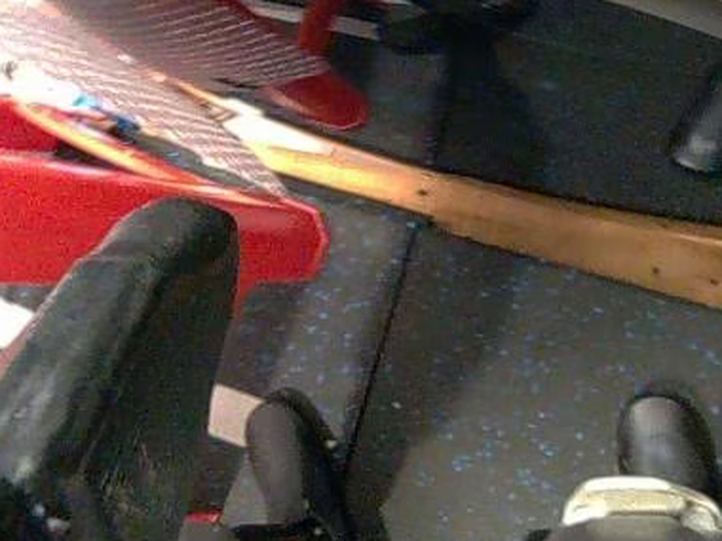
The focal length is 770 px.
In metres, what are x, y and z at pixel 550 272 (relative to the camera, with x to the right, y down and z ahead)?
(0.158, 0.001, 0.641)

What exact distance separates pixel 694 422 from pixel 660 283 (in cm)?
11.6

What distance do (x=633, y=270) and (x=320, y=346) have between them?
28.1cm

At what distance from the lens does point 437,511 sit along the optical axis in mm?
656

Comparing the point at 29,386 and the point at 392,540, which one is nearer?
the point at 29,386

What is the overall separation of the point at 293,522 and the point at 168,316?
1.988 ft

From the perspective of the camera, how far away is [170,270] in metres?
0.076

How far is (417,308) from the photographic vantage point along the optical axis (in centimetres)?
67.4

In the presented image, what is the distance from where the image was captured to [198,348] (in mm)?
84

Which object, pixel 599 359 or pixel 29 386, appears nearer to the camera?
pixel 29 386

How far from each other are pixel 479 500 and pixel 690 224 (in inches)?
11.27

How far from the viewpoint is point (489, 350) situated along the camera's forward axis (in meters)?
0.650

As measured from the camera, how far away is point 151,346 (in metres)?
0.070

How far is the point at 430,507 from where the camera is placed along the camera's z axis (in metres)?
0.659

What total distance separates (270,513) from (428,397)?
162mm

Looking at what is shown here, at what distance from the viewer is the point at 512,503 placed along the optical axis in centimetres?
63.5

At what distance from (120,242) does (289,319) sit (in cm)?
64.2

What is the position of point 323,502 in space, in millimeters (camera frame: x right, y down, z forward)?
(-30, 191, 662)

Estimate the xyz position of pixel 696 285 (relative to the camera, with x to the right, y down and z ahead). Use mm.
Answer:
(278, 12, 630)

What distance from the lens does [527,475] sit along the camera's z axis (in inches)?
24.88
